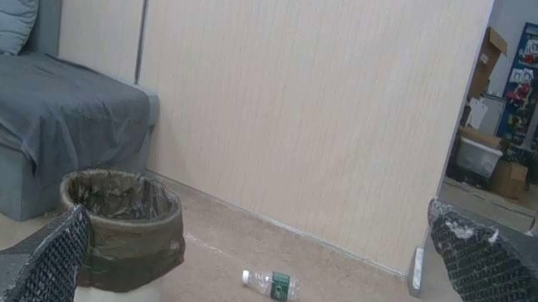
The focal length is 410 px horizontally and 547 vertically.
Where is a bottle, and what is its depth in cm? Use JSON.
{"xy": [277, 285], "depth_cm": 123.0}
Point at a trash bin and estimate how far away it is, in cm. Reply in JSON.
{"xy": [136, 244], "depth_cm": 78.6}
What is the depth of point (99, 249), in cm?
77.0
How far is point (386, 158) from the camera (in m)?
1.605
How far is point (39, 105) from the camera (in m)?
1.187
